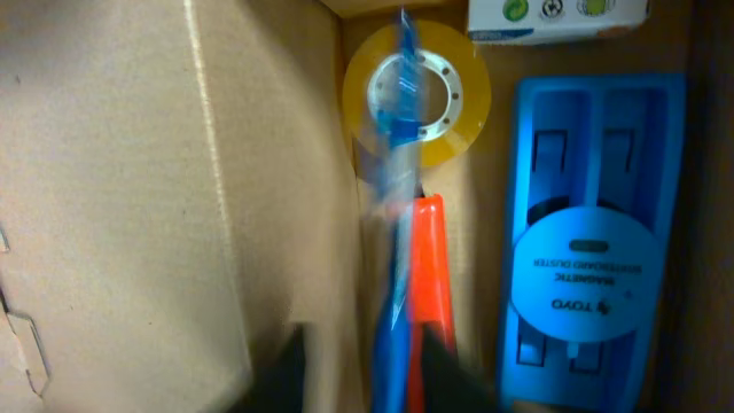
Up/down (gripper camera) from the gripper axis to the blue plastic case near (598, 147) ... up
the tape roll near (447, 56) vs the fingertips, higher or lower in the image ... higher
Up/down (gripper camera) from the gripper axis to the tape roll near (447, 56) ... up
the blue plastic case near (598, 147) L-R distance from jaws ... right 8 cm
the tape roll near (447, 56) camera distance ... 14 cm
